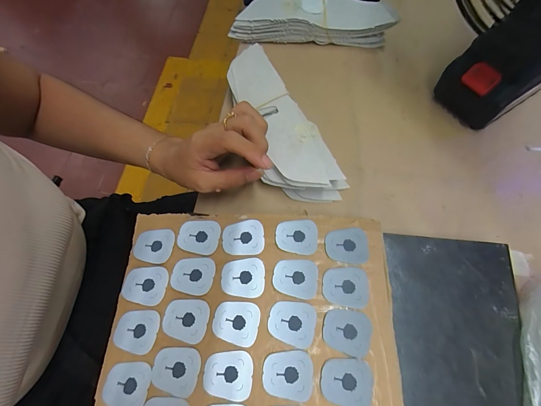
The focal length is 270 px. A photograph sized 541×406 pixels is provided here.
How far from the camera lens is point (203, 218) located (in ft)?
0.90

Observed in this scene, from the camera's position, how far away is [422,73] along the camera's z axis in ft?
1.20

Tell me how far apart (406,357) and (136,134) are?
1.113 feet

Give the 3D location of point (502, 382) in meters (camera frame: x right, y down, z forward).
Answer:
(0.178, 0.138, 0.208)

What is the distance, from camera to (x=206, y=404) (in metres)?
0.21

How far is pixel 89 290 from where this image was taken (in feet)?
1.06

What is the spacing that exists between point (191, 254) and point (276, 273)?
8.2cm

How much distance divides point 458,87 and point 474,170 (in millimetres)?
96

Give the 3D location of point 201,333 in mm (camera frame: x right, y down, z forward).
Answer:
(-58, 110, 230)

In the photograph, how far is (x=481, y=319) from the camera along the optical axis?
0.740 feet

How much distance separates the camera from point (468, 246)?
0.820ft

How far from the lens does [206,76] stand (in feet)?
4.39

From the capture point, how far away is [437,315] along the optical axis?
0.750 ft

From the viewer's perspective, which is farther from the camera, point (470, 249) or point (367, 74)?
point (367, 74)

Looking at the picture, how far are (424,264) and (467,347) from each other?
7.0 centimetres

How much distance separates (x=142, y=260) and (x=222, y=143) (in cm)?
13.6

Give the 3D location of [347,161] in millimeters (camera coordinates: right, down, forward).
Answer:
(89, -48, 315)

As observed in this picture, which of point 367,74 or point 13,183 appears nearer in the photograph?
point 13,183

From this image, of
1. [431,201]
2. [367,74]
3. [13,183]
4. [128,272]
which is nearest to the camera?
[13,183]

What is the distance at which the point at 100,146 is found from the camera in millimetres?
315

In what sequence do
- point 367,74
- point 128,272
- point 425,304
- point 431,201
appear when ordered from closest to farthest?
point 425,304 < point 128,272 < point 431,201 < point 367,74

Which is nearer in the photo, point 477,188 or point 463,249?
point 463,249

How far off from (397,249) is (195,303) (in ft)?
0.62
